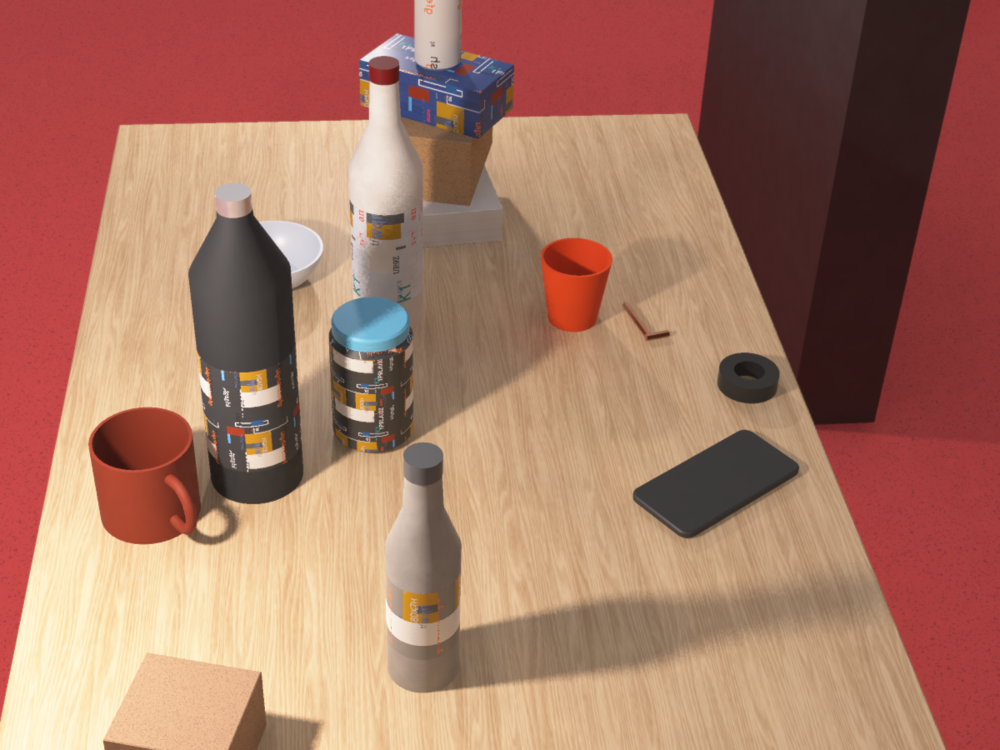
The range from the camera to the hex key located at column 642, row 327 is 1.68m.
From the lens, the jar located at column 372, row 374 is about 1.45m away.
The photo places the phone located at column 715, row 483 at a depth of 1.48m.
